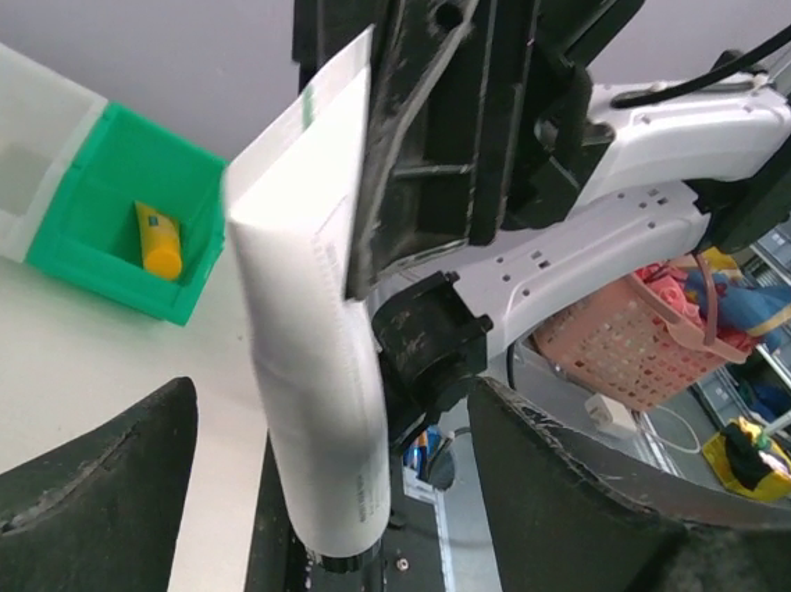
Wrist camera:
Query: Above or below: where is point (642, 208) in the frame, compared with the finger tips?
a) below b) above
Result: b
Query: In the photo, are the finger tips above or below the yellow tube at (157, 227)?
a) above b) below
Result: b
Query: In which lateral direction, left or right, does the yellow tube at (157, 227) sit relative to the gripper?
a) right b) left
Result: b
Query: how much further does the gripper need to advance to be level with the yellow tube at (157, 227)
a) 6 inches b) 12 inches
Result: b
